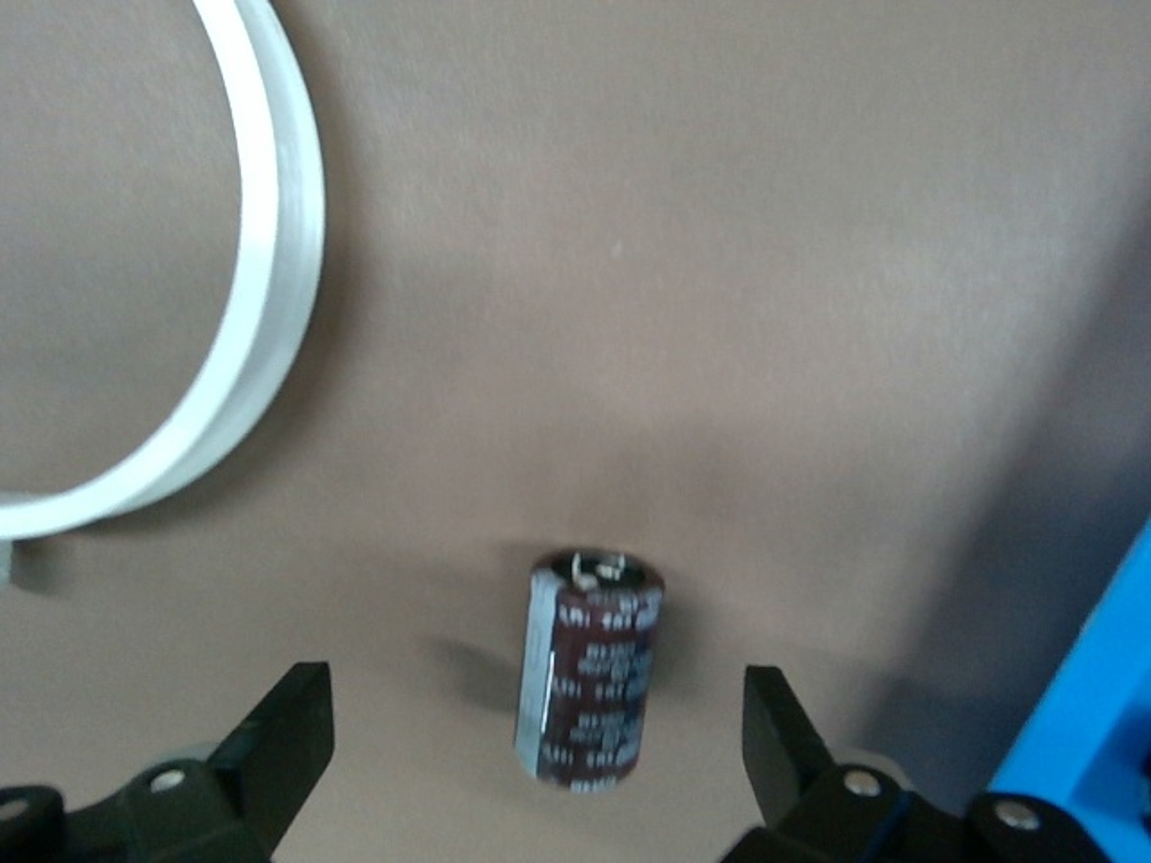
How wide is the capacitor from the gripper's point of view, in millimeters? 28 mm
I want to know how far the capacitor is from the camera. Answer in millimeters. 147 mm
The capacitor: how long, in millimeters? 53 mm
